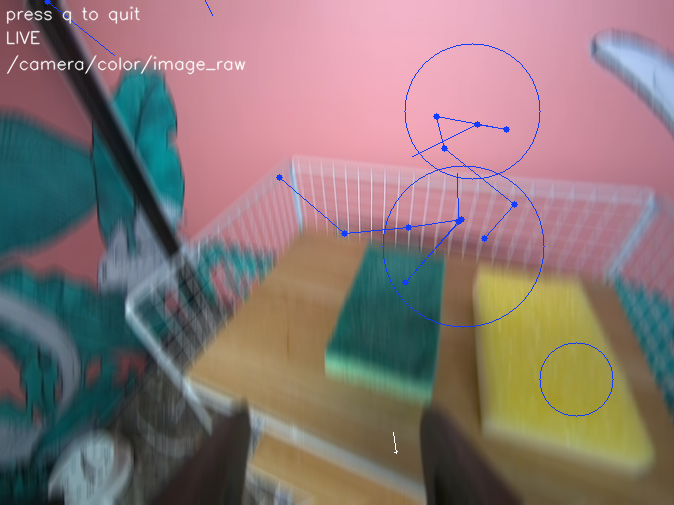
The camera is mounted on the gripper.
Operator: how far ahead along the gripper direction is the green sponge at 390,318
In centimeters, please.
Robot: 9.8
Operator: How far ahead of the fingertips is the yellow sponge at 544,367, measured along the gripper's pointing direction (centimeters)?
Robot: 5.8
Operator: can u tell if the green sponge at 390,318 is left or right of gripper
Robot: right
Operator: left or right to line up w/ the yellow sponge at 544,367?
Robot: right
